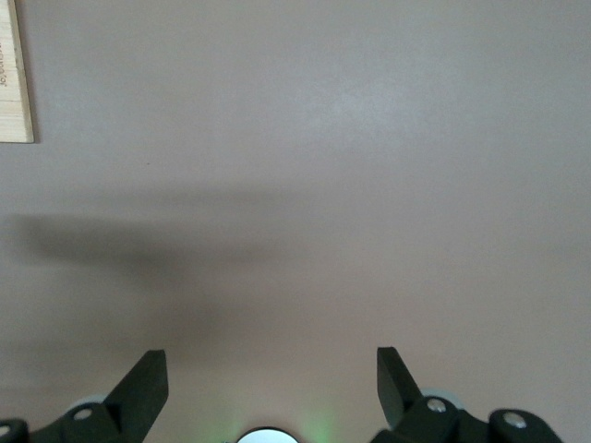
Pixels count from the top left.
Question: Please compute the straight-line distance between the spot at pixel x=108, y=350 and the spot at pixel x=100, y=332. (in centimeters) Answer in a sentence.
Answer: That's roughly 3.7 centimeters.

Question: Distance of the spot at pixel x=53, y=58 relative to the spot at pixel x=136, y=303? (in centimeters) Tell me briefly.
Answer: Best guess: 42.1 centimeters.

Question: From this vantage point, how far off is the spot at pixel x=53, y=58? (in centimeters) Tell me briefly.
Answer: 55.4 centimeters from the camera.

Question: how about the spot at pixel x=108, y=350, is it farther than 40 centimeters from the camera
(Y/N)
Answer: Y

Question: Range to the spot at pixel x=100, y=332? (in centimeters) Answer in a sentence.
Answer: I'd estimate 65.2 centimeters.

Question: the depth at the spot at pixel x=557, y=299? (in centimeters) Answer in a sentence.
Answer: It's roughly 64.2 centimeters from the lens.

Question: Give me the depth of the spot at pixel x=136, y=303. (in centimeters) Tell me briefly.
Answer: About 64.0 centimeters from the camera.

